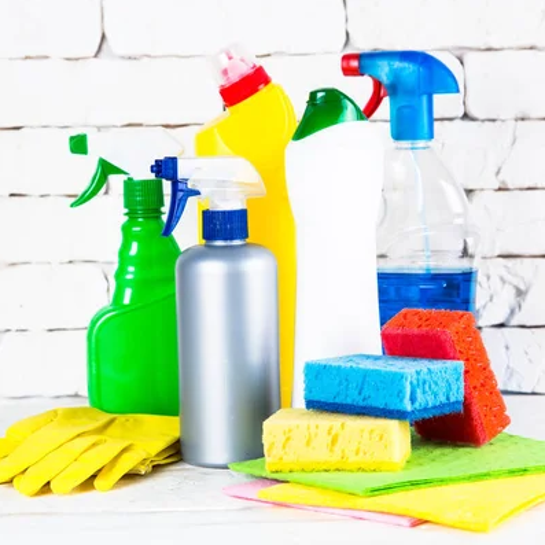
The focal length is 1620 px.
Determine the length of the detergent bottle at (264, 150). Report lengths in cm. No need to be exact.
around 28 cm
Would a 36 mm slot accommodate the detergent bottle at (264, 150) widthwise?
no
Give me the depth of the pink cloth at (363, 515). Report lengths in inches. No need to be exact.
around 41 in
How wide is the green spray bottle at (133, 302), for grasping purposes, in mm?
around 66 mm
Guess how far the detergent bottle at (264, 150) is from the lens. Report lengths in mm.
around 1254 mm
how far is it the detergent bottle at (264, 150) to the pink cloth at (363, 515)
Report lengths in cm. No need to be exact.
around 33 cm
